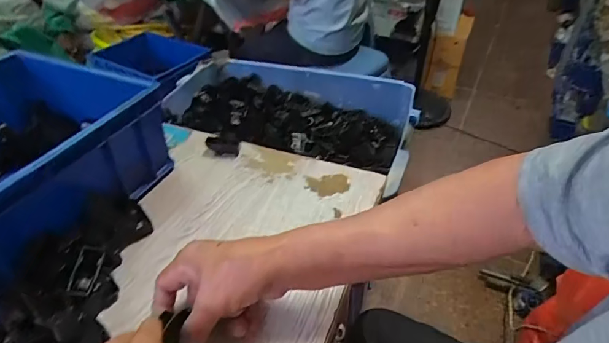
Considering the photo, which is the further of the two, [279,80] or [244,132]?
[279,80]

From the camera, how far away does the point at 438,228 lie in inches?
12.76

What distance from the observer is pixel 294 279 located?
0.34 metres

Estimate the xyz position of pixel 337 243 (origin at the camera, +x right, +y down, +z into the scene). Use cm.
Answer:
(2.8, 6.0, 33.3)

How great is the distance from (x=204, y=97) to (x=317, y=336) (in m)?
0.67

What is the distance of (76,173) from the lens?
1.389ft

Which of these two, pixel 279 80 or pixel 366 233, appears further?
pixel 279 80

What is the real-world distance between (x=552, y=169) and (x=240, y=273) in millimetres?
254

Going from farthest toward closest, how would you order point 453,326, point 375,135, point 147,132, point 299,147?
point 453,326, point 375,135, point 299,147, point 147,132

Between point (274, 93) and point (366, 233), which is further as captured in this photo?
point (274, 93)

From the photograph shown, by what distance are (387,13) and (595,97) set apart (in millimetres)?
983

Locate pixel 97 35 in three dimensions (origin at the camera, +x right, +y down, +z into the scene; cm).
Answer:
(-92.7, -60.8, 177.2)

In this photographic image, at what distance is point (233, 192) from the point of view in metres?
0.52

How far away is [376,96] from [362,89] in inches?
1.37

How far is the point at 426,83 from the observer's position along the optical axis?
2274mm

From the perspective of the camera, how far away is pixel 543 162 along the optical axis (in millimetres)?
305

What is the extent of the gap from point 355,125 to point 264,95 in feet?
0.71

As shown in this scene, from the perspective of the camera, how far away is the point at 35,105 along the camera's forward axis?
0.55 m

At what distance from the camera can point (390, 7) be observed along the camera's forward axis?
6.350 feet

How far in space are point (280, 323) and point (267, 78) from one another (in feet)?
2.15

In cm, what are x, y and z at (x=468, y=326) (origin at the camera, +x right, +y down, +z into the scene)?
(50.1, 47.1, 120.8)

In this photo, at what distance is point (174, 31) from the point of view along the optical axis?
166.9cm

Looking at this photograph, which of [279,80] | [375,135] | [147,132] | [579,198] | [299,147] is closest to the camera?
[579,198]
